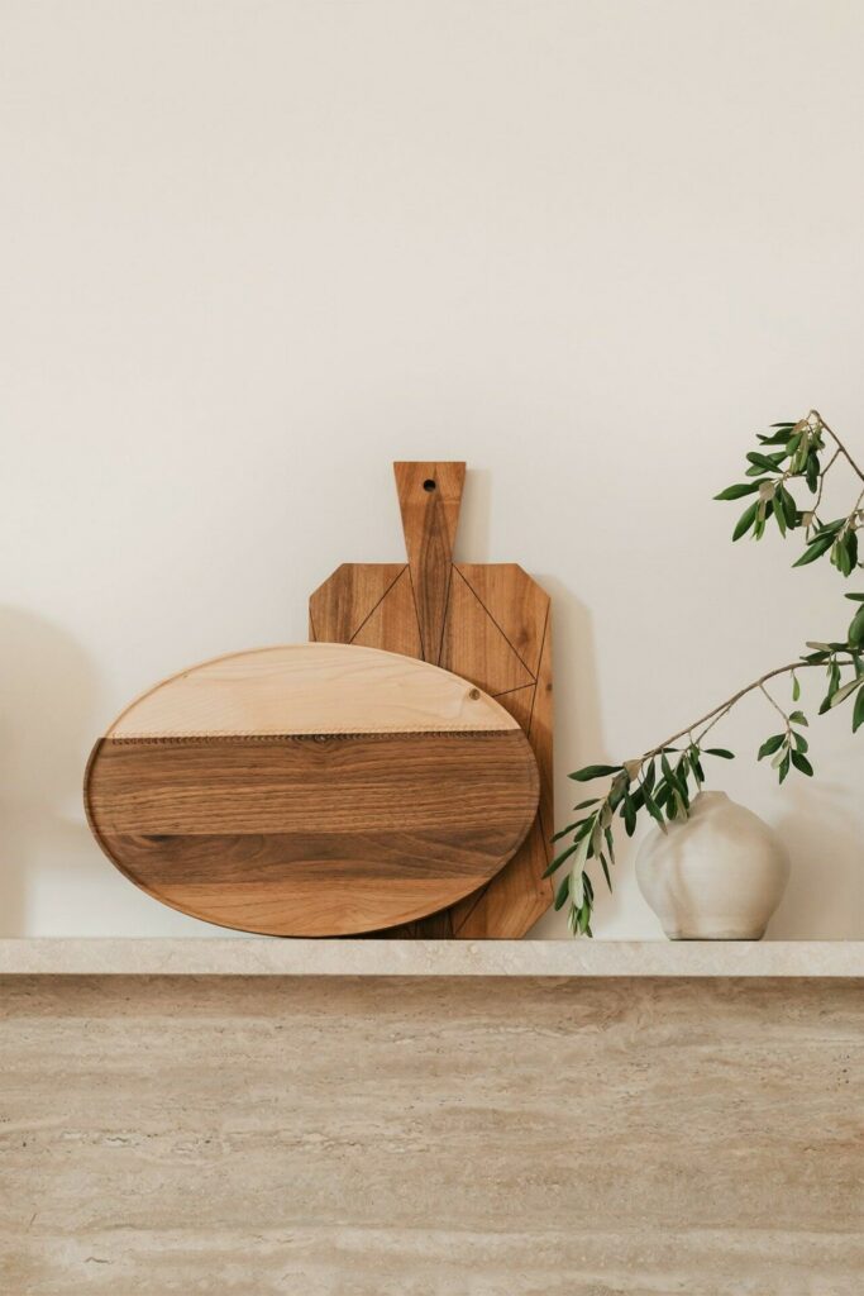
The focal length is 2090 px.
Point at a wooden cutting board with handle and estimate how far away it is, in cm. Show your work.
Position in the image: (466, 646)
Edge pixels: (407, 463), (528, 929)
Size in pixels = √((528 − 407)² + (929 − 463)²) = 481 px
True size ≈ 46.9 cm
Distance from the camera = focal length × true size ÷ size in pixels = 2090 × 46.9 ÷ 481 = 203.8 cm
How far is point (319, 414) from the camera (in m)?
2.118
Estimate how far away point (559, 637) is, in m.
2.071
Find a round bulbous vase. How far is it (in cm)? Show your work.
Position in the image: (714, 872)
Edge pixels: (643, 894), (786, 852)
Size in pixels = √((786 − 643)² + (894 − 852)²) = 149 px
True size ≈ 13.5 cm
Distance from the camera = focal length × true size ÷ size in pixels = 2090 × 13.5 ÷ 149 = 189.4 cm
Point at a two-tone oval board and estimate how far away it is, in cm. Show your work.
Position in the image: (314, 789)
Edge pixels: (85, 796), (535, 785)
Size in pixels = √((535 − 85)² + (796 − 785)²) = 450 px
True size ≈ 42.5 cm
Distance from the camera = focal length × true size ÷ size in pixels = 2090 × 42.5 ÷ 450 = 197.4 cm
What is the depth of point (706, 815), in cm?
191.8
